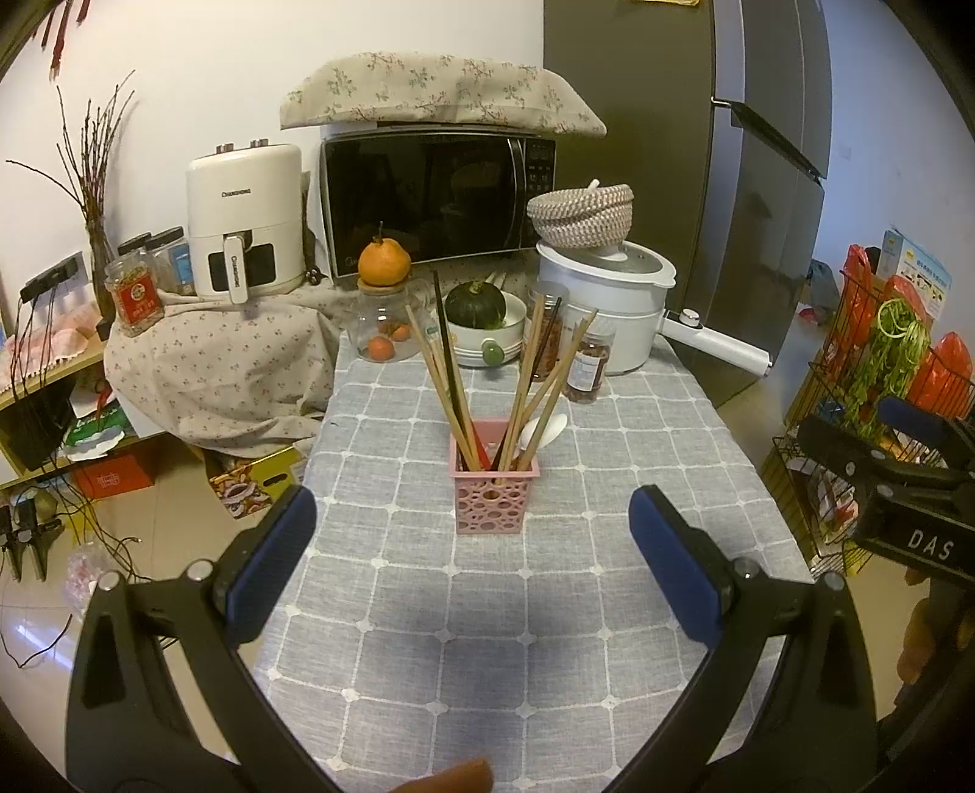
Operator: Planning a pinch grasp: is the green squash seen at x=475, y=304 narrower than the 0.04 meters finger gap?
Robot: No.
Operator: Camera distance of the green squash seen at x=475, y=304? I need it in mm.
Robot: I'd estimate 576 millimeters.
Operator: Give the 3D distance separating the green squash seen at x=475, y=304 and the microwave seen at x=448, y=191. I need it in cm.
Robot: It comes to 22.1 centimeters.
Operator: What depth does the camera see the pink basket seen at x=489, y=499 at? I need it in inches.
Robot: Depth: 13.0 inches.
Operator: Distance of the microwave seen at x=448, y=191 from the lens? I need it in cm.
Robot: 59.9 centimeters or so.
